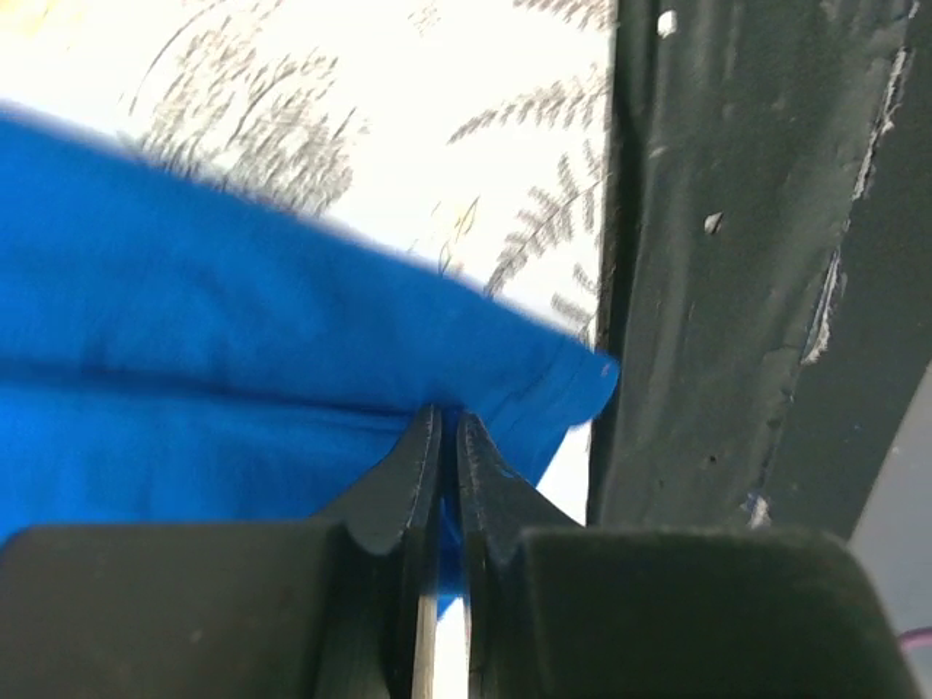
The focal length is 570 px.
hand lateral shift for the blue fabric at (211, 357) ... Left 2.1 inches
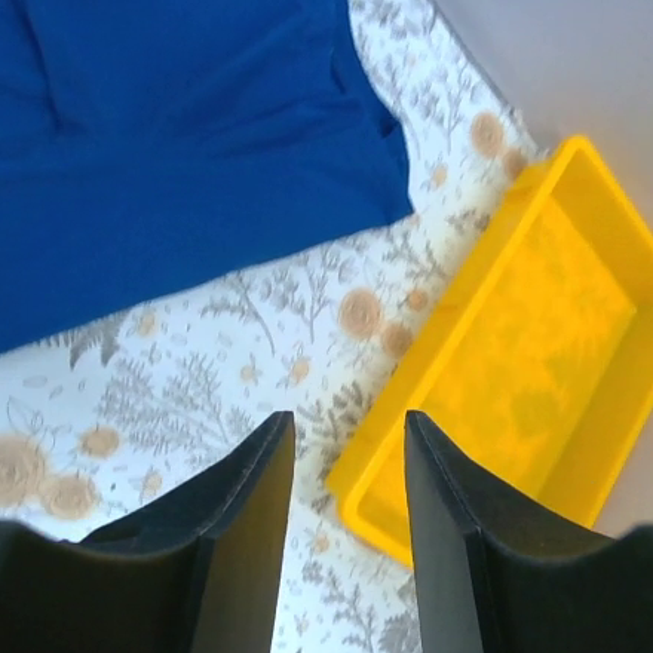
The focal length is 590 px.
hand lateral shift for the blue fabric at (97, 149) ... Left 6.0 inches
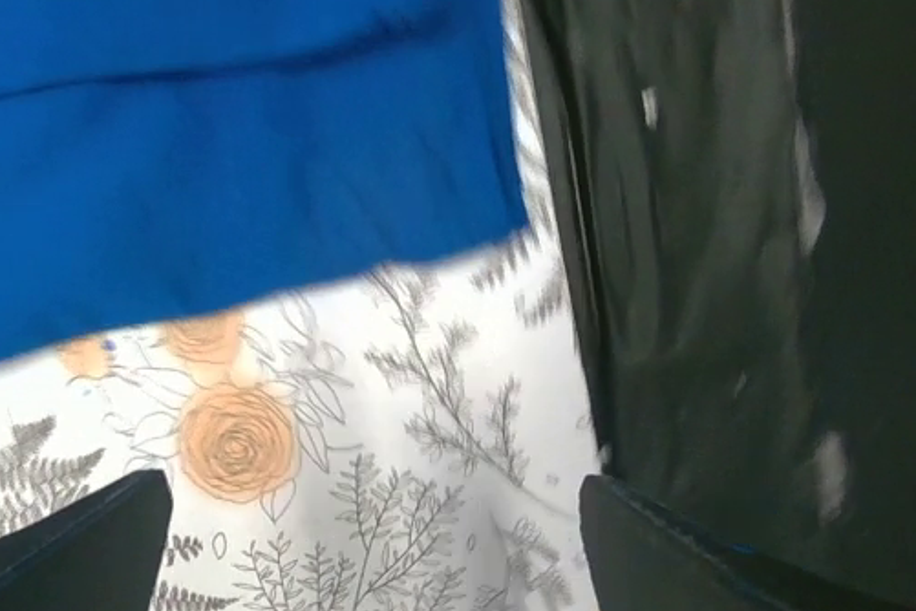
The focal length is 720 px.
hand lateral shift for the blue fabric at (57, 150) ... Left 3.7 inches
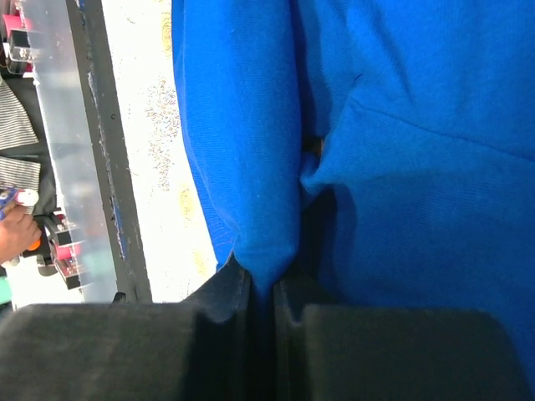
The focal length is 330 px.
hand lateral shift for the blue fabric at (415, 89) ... Right 1.5 inches
